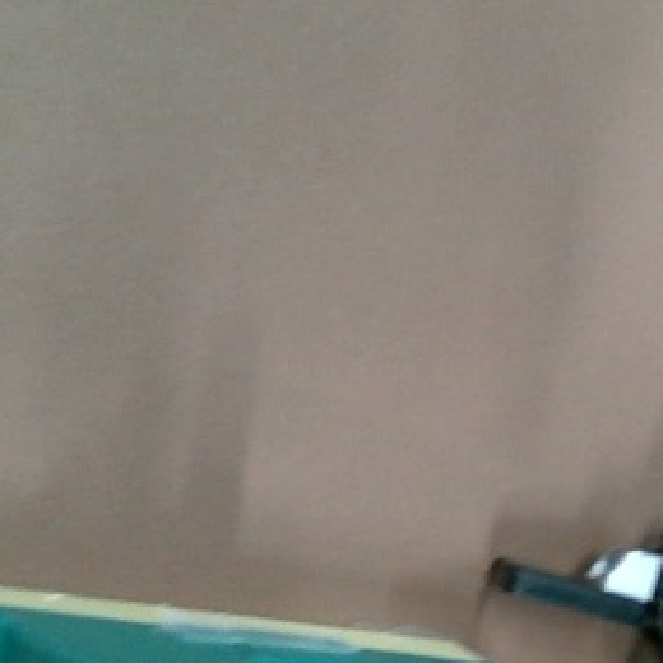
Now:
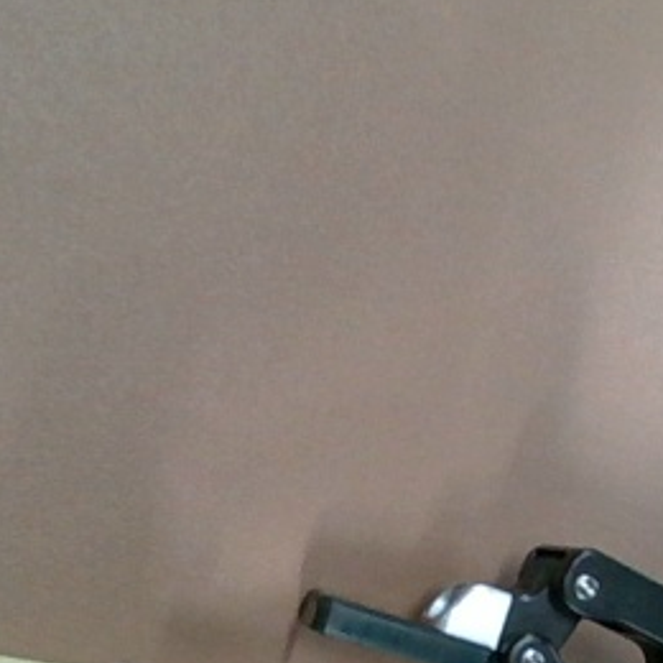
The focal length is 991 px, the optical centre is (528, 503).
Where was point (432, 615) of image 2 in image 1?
[594, 575]
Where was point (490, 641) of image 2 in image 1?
[643, 596]
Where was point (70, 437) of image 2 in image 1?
[319, 452]
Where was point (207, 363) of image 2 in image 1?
[414, 385]
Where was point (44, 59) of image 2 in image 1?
[290, 164]
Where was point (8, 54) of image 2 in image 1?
[266, 165]
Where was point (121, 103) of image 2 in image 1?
[345, 189]
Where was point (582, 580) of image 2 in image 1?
out of view
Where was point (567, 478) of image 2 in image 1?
out of view
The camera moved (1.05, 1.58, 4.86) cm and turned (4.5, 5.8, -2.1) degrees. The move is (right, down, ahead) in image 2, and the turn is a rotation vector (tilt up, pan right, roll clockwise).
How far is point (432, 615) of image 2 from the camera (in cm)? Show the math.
Match in image 1: (594, 575)
Lens distortion: small
Without the rotation = (594, 575) rotated by (-4.5, -5.8, 2.1) degrees = (490, 654)
Disparity in x = 490 - 432 = 58 px
Pixels from centre = 490 - 528 = -38 px
Depth = (focal length * move right - pixels from centre * move ahead) / disparity = (991 * 1.05 - (-38) * 4.86) / 58 = (1040.55 - (-184.68)) / 58 = 1225.23 / 58 = 21.1 cm
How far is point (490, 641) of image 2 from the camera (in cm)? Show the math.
Match in image 1: (643, 596)
Lens distortion: small
Without the rotation = (643, 596) rotated by (-4.5, -5.8, 2.1) degrees = (538, 677)
Disparity in x = 538 - 490 = 48 px
Pixels from centre = 538 - 528 = 10 px
Depth = (focal length * move right - pixels from centre * move ahead) / disparity = (991 * 1.05 - 10 * 4.86) / 48 = (1040.55 - 48.6) / 48 = 991.95 / 48 = 20.7 cm
